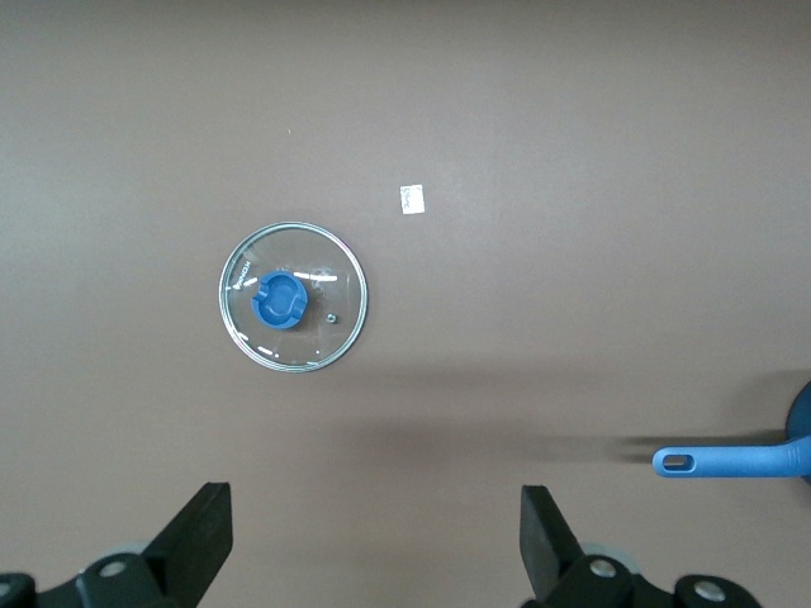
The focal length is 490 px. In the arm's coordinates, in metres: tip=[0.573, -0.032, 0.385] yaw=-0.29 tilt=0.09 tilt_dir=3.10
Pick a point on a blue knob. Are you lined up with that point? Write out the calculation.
Blue knob: pixel (280, 303)
Spot straight below the gripper: (432, 325)
Offset right in the picture: about -0.158 m
Offset up in the picture: about 0.031 m
Picture right, in the arm's axes = (cos(yaw), sin(yaw)) = (cos(-0.29), sin(-0.29)) = (0.958, -0.286)
Picture up, in the arm's axes = (-sin(yaw), cos(yaw)) = (0.286, 0.958)
Move = offset right * picture right + offset up * picture up = -0.158 * (0.958, -0.286) + 0.031 * (0.286, 0.958) = (-0.142, 0.075) m
Target = tip + move = (0.573, -0.032) + (-0.142, 0.075) = (0.431, 0.043) m
Length of the move = sqrt((-0.142)^2 + 0.075^2) = 0.161 m
Lined up (within 0.02 m)? 0.161 >= 0.02, so no
